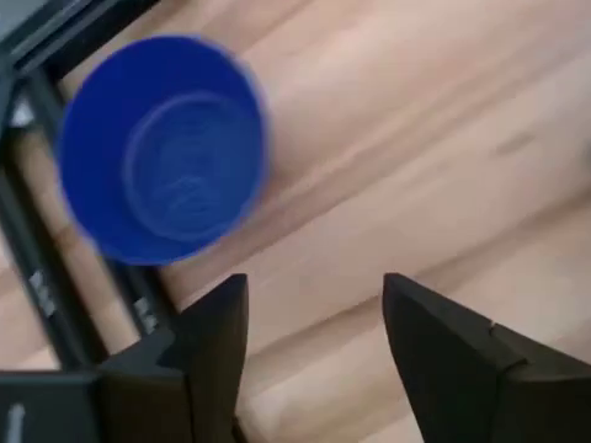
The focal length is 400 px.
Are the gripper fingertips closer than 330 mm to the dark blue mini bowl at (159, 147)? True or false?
true
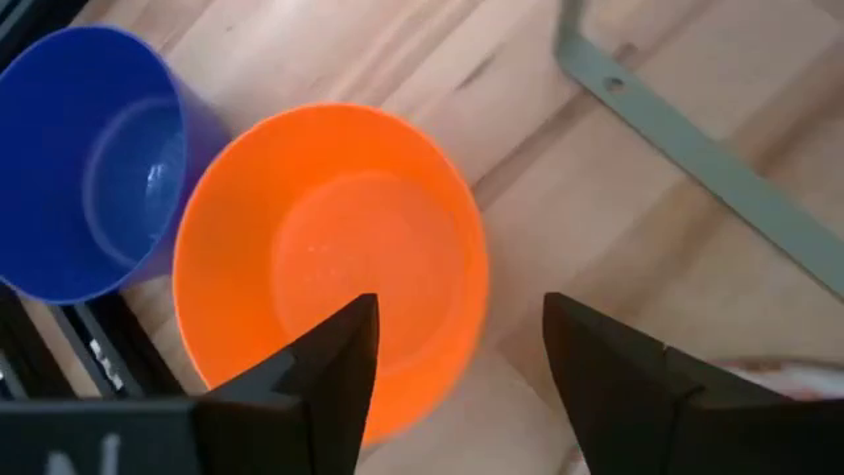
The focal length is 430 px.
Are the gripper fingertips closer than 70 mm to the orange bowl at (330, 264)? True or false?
false
